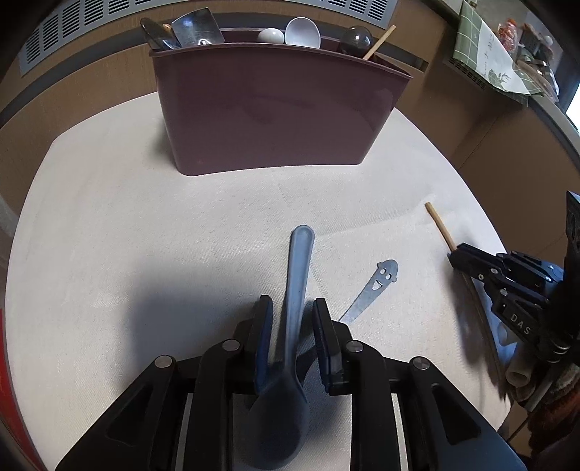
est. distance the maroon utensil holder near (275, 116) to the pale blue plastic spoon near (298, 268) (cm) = 10
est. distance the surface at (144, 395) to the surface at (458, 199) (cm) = 33
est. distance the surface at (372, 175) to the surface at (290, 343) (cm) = 17
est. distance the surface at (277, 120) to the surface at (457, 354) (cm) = 23
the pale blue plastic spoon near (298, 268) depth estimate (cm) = 14
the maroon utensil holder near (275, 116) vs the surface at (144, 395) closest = surface at (144, 395)
